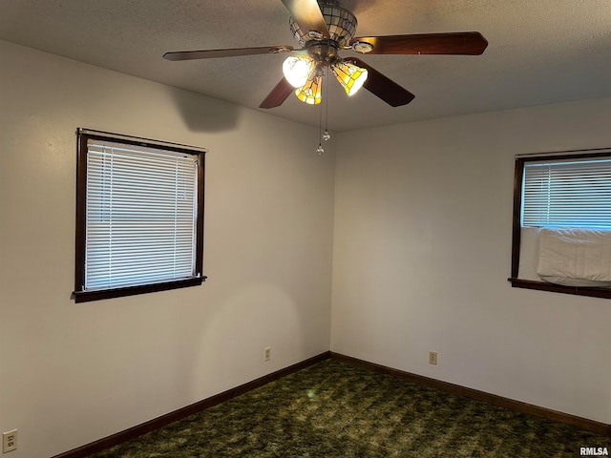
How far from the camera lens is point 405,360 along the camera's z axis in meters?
4.01

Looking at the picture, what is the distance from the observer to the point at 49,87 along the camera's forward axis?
2.40 meters

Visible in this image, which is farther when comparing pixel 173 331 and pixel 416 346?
pixel 416 346

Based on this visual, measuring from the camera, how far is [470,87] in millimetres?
2838

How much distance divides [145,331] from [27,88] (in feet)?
5.62

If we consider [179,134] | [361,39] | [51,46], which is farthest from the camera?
[179,134]

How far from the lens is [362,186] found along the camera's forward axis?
433 centimetres

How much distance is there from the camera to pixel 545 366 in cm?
326

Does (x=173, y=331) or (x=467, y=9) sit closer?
(x=467, y=9)

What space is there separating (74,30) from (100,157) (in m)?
0.80

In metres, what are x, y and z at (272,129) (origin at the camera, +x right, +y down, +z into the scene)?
(-0.31, -0.94, 3.82)

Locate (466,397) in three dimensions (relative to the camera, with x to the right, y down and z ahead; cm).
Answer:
(142, 149, 360)

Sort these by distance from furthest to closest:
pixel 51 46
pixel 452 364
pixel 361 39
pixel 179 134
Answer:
pixel 452 364 → pixel 179 134 → pixel 51 46 → pixel 361 39

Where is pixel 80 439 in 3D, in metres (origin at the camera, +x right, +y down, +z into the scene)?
(-1.43, 1.34, 2.59)

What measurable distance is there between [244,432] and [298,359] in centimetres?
130

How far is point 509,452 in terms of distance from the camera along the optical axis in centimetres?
276

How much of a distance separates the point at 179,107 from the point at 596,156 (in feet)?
10.3

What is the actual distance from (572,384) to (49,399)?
368cm

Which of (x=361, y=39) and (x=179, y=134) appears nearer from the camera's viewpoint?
(x=361, y=39)

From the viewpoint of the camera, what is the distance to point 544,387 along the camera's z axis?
129 inches

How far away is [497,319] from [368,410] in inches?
53.1

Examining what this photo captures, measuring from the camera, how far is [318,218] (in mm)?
4375

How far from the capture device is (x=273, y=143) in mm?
3834
